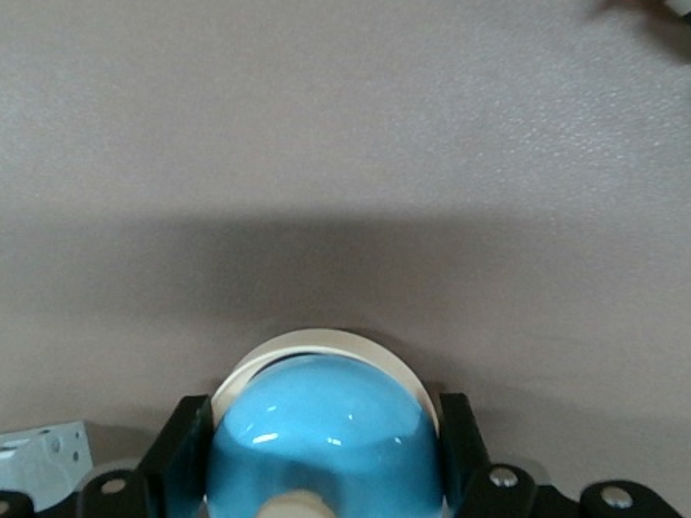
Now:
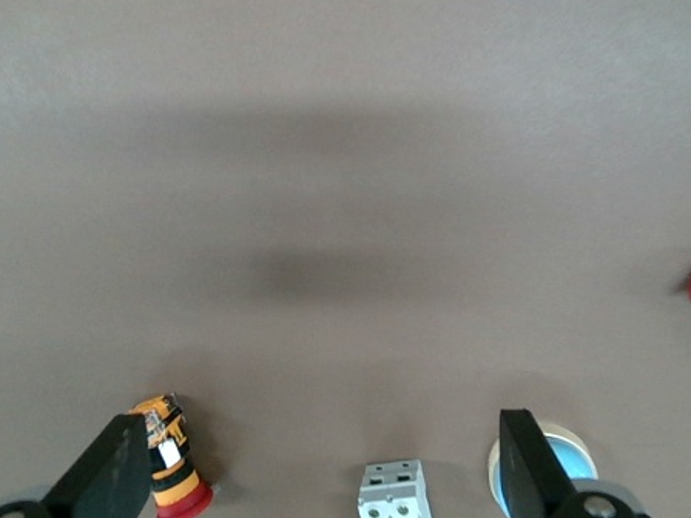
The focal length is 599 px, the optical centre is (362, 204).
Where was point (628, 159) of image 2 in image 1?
out of view
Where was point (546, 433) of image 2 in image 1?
[325, 347]
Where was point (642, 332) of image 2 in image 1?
[527, 110]
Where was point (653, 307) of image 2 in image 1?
[547, 52]
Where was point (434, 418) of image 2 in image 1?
[106, 326]
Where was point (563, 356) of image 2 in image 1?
[363, 174]
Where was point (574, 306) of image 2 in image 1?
[380, 57]
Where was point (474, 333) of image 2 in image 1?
[180, 131]
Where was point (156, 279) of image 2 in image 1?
out of view
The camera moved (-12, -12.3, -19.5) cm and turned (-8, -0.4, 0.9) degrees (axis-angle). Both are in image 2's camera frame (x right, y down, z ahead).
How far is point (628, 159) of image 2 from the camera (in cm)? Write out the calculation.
In image 1: out of view, so can't triangulate
Depth ~ 33.4 cm
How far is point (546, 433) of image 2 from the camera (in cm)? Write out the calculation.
In image 1: (325, 347)
Lens distortion: small
Corrected for the turn = (325, 347) rotated by (8, 0.4, -0.9) degrees = (332, 261)
Shift in x = 332 - 546 = -214 px
Pixels from centre = 332 - 362 = -30 px
Depth = (focal length * move right - pixels from centre * move ahead) / shift = (599 * (-12) - (-30) * (-19.5)) / (-214) = (-7188 - 585) / (-214) = -7773 / (-214) = 36.3 cm
